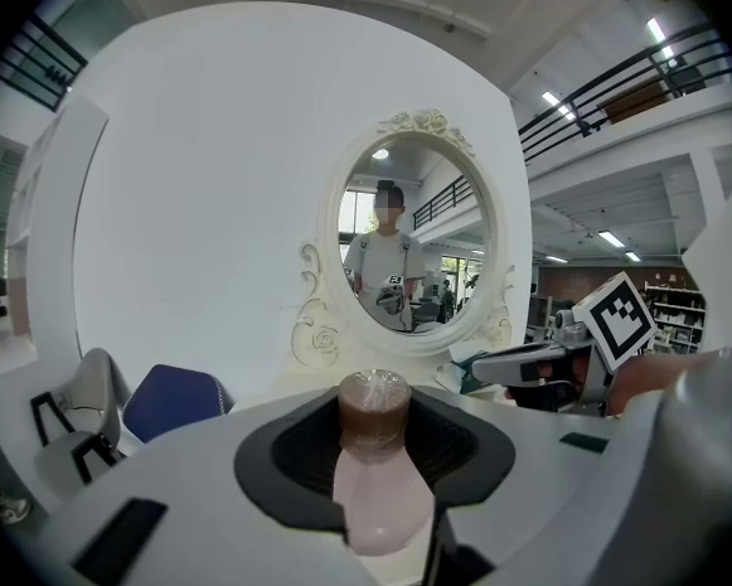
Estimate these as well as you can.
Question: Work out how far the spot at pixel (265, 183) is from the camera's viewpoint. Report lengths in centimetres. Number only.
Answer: 40.7

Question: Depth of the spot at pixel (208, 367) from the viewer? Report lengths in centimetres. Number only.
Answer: 43.3

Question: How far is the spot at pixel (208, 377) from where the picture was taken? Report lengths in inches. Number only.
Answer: 16.9

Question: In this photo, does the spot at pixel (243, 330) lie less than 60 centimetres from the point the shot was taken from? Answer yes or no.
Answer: yes

